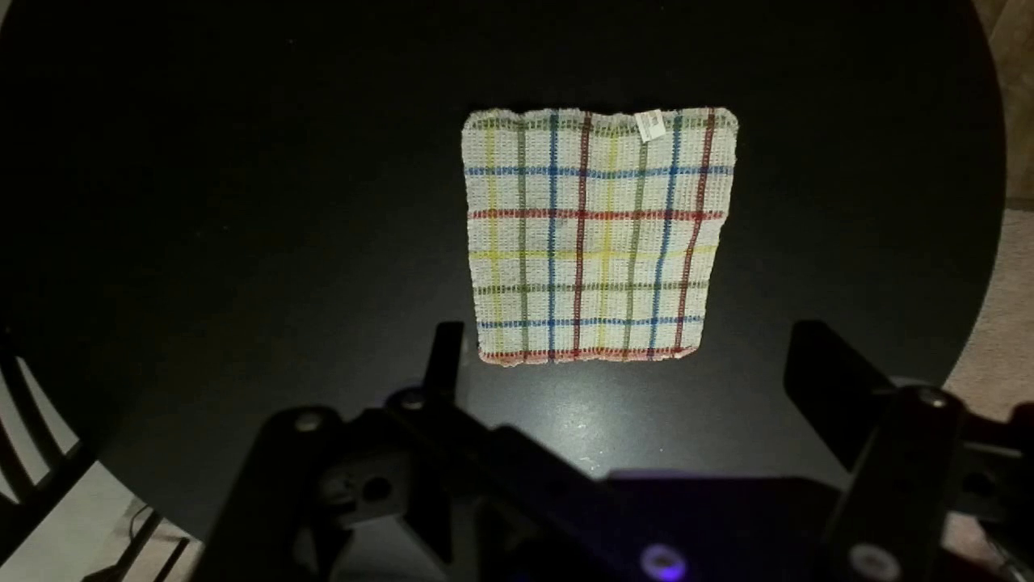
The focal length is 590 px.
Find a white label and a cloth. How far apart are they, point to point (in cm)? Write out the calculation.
White label: pixel (648, 120), depth ≈ 52.6 cm
Cloth: pixel (598, 207), depth ≈ 57.0 cm
Difference in the image plane ≈ 8.1 cm
Depth difference = 57.0 - 52.6 = 4.4 cm
Straight-line distance = √(difference in the image plane² + depth difference²) = √(8.1² + 4.4²) = 9.2 cm
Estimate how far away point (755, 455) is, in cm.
74.2
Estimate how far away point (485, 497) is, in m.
0.09
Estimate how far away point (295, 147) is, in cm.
53.3
